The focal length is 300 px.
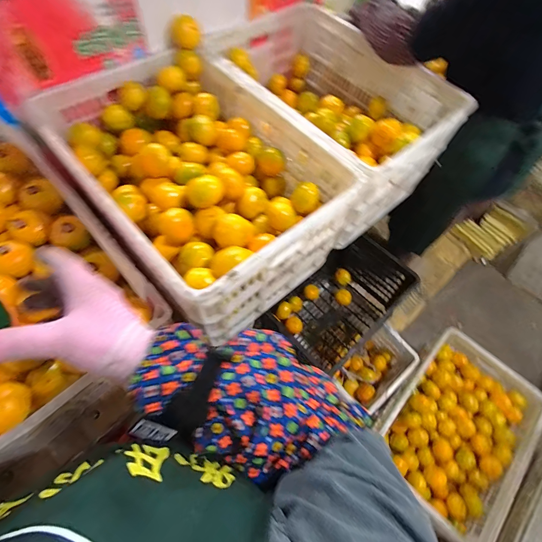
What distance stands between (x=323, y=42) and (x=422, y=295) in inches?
48.91

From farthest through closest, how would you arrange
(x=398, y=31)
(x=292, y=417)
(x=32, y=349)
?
(x=398, y=31)
(x=292, y=417)
(x=32, y=349)

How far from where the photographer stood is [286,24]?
34.34 inches

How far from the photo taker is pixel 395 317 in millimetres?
1569

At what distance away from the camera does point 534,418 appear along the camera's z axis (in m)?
1.04

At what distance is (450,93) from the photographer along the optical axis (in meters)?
0.76

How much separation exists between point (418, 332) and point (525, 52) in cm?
126.5

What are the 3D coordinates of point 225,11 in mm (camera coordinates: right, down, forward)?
(-110, -638, 729)

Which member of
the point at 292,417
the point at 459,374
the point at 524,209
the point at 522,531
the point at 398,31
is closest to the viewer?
the point at 292,417

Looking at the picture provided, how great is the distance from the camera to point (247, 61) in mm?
856

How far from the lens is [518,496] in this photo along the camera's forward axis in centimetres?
103.0

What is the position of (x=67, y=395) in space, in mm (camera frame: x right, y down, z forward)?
(-317, 194, 470)

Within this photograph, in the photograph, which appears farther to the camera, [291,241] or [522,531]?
[522,531]

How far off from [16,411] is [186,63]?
30.37 inches

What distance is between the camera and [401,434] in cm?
109.0

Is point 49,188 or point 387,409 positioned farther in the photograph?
point 387,409

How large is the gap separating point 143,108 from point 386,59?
63.0 centimetres

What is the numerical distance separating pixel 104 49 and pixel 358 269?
1129 millimetres

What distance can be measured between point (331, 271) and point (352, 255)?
0.385ft

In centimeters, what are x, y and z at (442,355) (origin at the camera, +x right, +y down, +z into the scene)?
(67.3, 33.2, 117.2)

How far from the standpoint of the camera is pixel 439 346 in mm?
1174

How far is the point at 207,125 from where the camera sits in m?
0.69

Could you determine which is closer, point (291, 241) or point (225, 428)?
point (225, 428)
